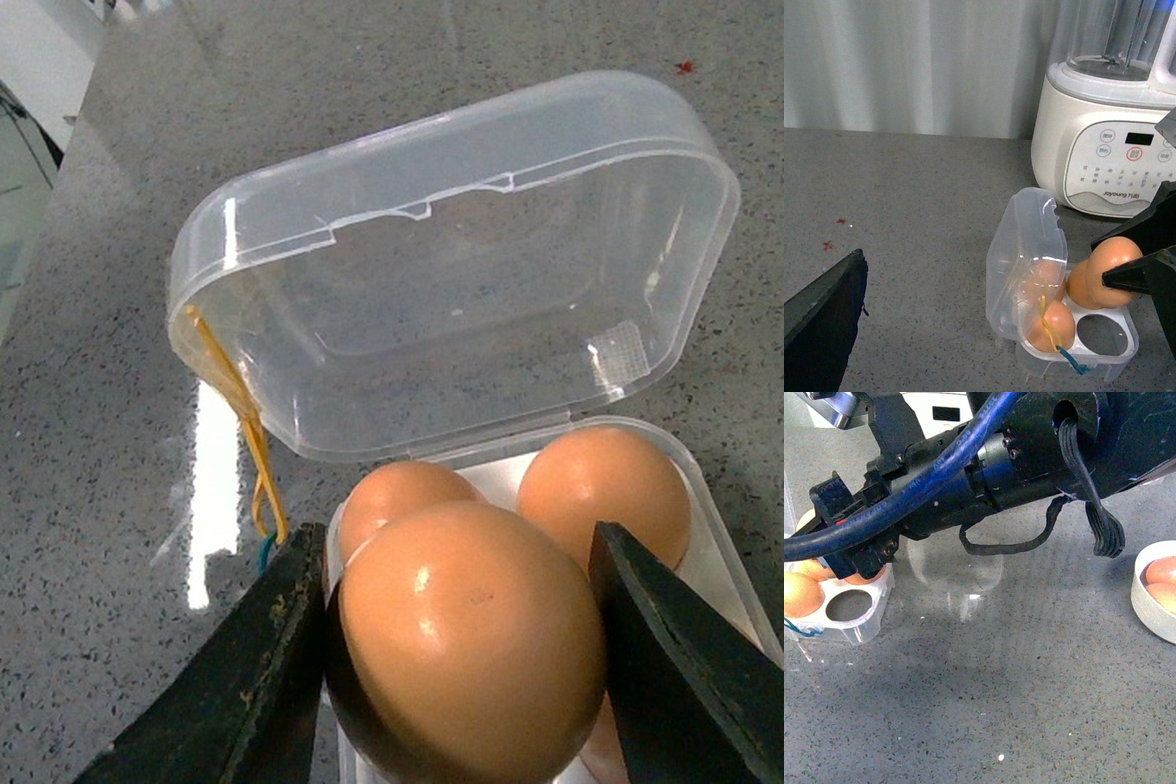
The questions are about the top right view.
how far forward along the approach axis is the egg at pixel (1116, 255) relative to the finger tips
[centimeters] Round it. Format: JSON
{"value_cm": 13}

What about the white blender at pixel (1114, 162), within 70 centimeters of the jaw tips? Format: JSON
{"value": true}

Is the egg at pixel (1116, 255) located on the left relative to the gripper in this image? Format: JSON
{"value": false}

